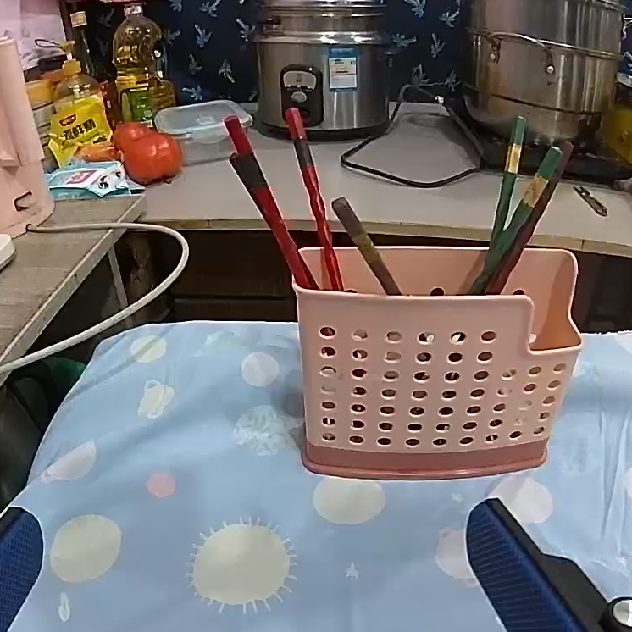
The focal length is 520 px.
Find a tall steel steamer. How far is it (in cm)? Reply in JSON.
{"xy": [542, 41], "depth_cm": 56.4}
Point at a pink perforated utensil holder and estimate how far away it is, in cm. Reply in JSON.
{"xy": [436, 372], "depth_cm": 29.8}
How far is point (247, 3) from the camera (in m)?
0.954
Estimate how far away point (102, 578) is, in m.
0.308
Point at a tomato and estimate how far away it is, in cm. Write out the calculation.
Location: (150, 153)
Opposite edges: (123, 164), (180, 148)
Span in the image = √((180 − 123)² + (164 − 148)²) = 59 px
Actual span ≈ 8.8 cm
Distance from the camera = focal length × actual span / span in the image = 520 × 8.8 / 59 = 77.6 cm
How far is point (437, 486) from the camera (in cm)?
33.8
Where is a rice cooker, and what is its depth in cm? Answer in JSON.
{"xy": [322, 63], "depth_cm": 75.1}
